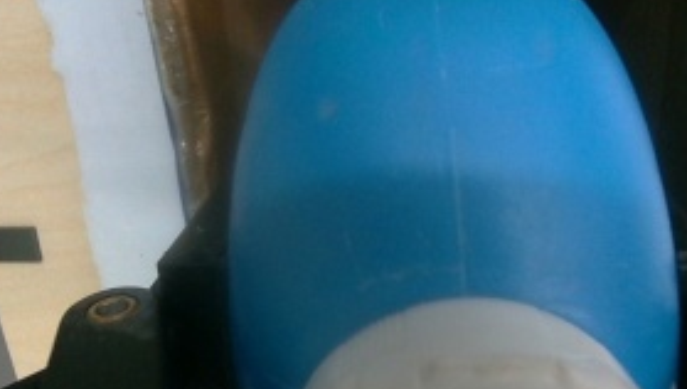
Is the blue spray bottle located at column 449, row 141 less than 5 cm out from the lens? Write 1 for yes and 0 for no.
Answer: 0
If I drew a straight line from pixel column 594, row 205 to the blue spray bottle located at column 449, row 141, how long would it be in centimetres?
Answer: approximately 2.0 cm
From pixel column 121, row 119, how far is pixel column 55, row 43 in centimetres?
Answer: approximately 4.7 cm
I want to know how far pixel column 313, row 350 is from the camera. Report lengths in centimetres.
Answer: approximately 6.6 cm
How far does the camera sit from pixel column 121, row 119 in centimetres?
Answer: approximately 27.0 cm
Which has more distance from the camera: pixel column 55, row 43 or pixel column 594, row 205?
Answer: pixel column 55, row 43
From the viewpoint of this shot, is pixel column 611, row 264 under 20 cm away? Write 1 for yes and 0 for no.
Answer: 1
